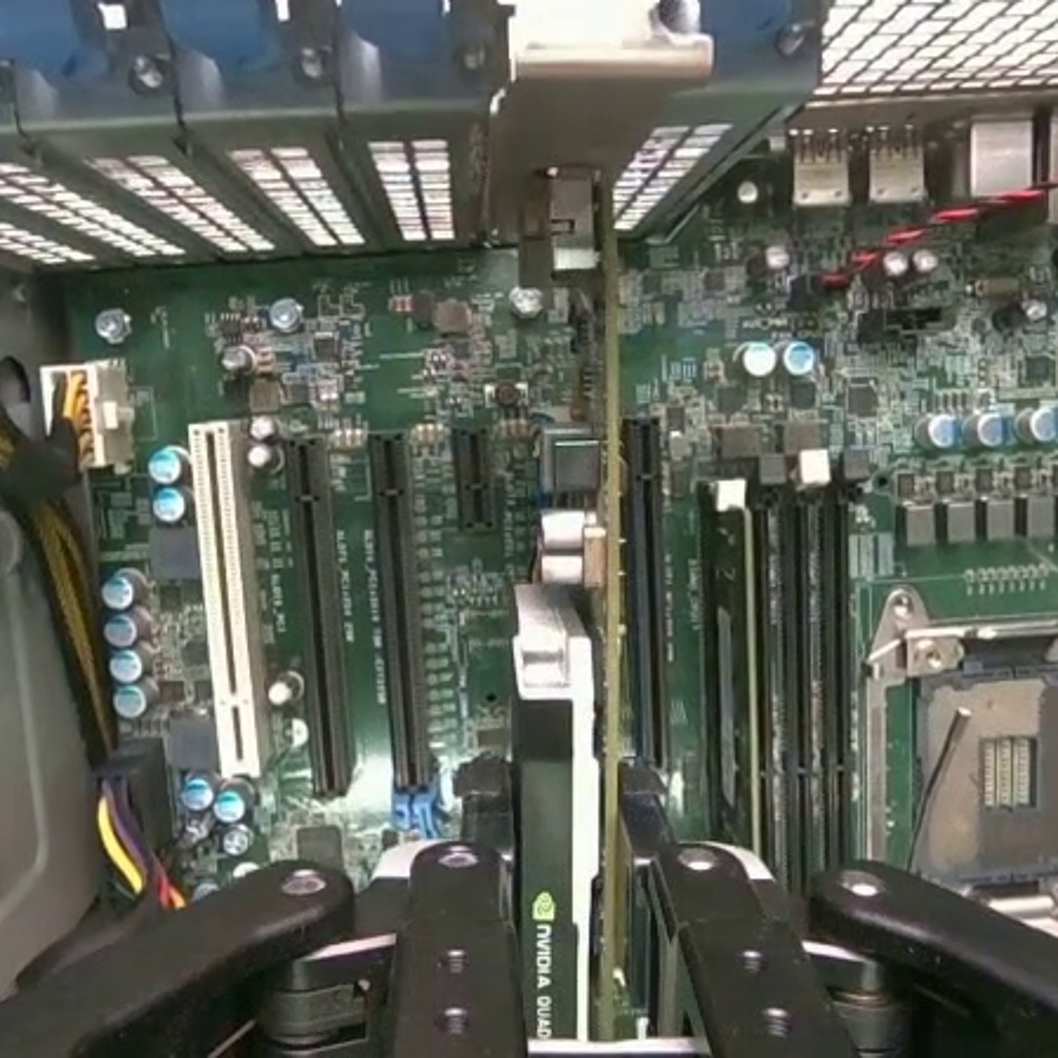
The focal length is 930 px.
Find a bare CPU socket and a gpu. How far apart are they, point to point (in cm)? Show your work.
Bare CPU socket: pixel (1004, 752), depth ≈ 24.4 cm
Gpu: pixel (557, 682), depth ≈ 13.0 cm
Gap across the image ≈ 13.2 cm
Depth gap = 24.4 - 13.0 = 11.4 cm
Straight-line distance = √(gap across the image² + depth gap²) = √(13.2² + 11.4²) = 17.4 cm
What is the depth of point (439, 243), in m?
0.218
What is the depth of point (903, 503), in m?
0.236
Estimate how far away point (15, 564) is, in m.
0.189
